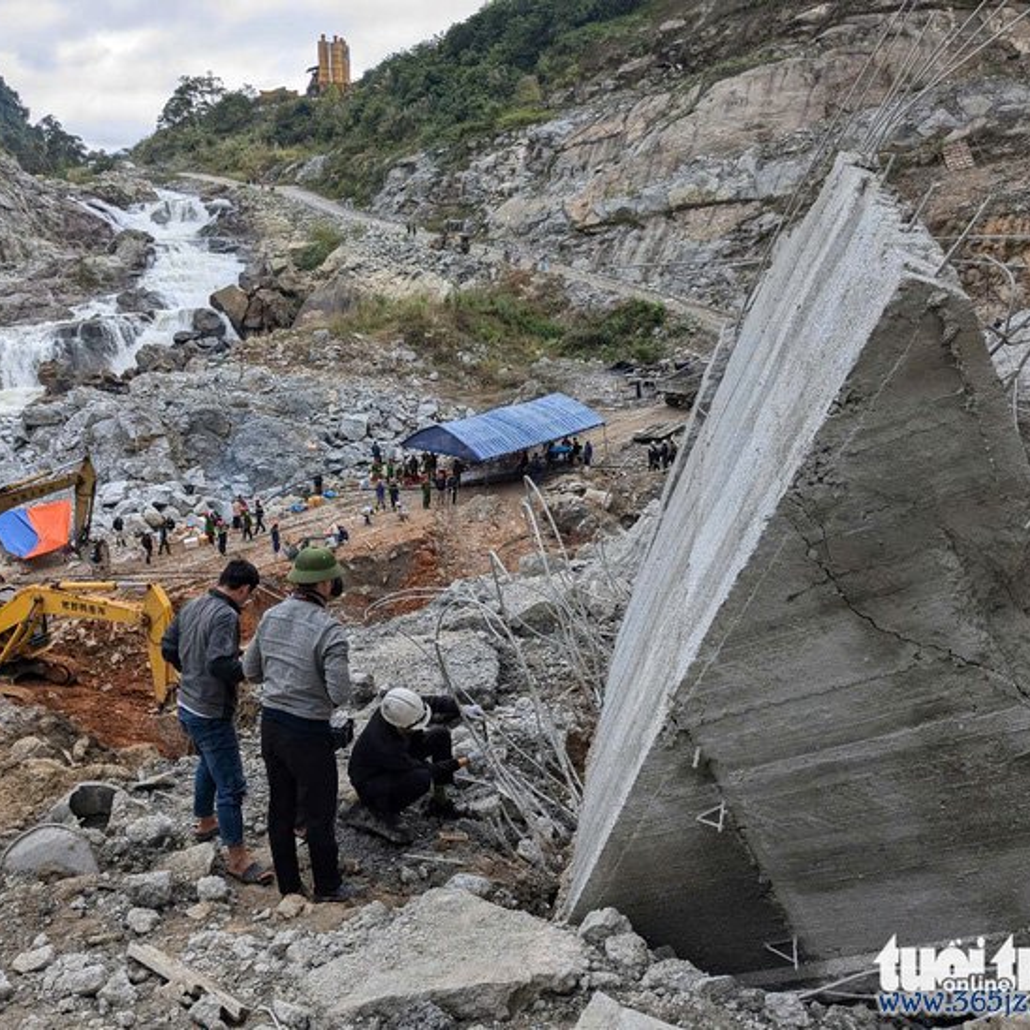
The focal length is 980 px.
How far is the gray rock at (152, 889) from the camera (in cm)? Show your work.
Edge pixels: (124, 889), (173, 889)
Physical size ≈ 19.0 cm
Size in the image = 173 − 124 = 49 px
Distance from the camera = focal length × physical size ÷ size in the image = 980 × 19.0 ÷ 49 = 380.0 cm
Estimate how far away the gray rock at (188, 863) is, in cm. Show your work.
Edge pixels: (159, 867), (215, 844)
Physical size ≈ 25.3 cm
Size in the image = √((215 − 159)² + (867 − 844)²) = 61 px
Distance from the camera = focal length × physical size ÷ size in the image = 980 × 25.3 ÷ 61 = 406.5 cm
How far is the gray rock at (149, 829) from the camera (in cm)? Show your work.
Edge pixels: (123, 831), (174, 831)
Physical size ≈ 23.3 cm
Size in the image = 174 − 123 = 51 px
Distance from the camera = focal length × physical size ÷ size in the image = 980 × 23.3 ÷ 51 = 447.7 cm
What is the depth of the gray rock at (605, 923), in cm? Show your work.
Edge pixels: (578, 933), (627, 917)
Physical size ≈ 15.7 cm
Size in the image = √((627 − 578)² + (933 − 917)²) = 52 px
Distance from the camera = focal length × physical size ÷ size in the image = 980 × 15.7 ÷ 52 = 295.9 cm
